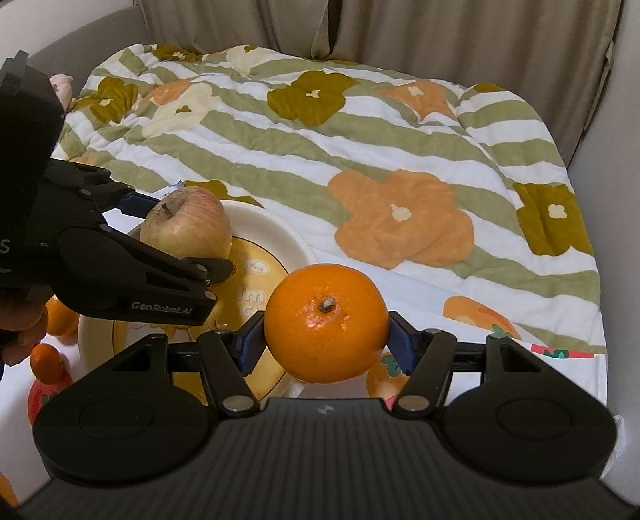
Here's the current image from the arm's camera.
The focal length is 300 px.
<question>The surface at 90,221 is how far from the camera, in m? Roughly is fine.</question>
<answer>0.12 m</answer>
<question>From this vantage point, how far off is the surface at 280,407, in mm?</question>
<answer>56 mm</answer>
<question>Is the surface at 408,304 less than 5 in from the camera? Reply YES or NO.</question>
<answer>NO</answer>
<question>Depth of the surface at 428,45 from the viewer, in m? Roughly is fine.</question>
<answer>0.87 m</answer>
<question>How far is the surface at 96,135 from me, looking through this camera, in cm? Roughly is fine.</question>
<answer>74 cm</answer>
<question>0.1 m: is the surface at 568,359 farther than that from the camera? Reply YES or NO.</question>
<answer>YES</answer>
